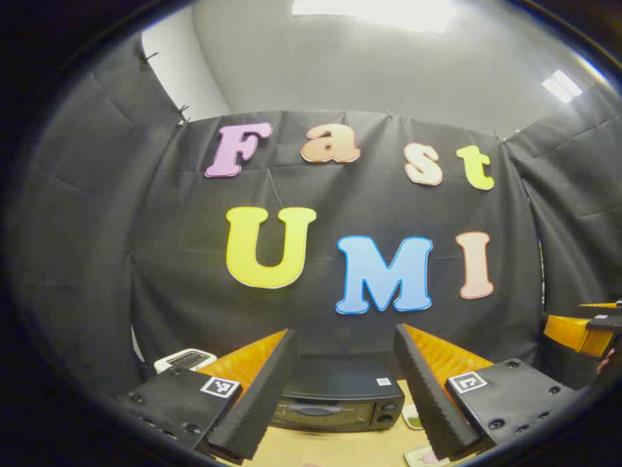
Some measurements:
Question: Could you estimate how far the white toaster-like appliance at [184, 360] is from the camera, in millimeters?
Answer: Close to 498 mm.

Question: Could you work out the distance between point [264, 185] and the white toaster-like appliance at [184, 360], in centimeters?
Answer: Around 82 cm, point to point.

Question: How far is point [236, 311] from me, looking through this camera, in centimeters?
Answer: Depth: 75 cm.

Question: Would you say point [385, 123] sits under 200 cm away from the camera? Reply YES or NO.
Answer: YES

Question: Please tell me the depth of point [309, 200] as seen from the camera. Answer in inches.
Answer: Point [309, 200] sits about 33 in away.

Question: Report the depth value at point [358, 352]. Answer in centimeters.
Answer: Roughly 68 cm from the viewpoint.

